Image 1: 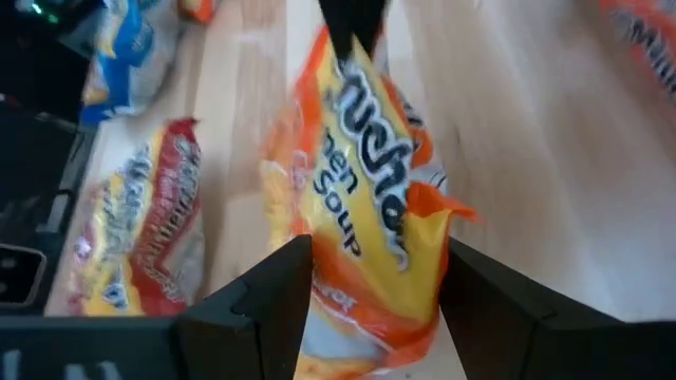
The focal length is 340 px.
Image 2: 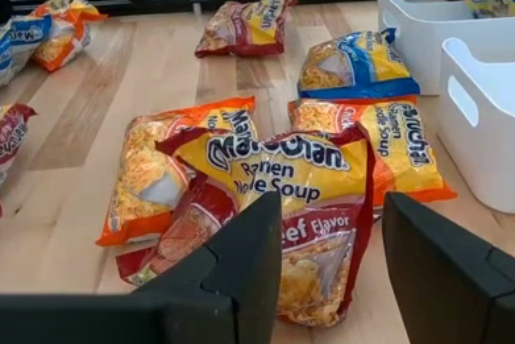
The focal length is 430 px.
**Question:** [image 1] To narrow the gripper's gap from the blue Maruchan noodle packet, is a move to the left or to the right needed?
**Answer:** Left

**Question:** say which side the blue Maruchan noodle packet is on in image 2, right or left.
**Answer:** Right

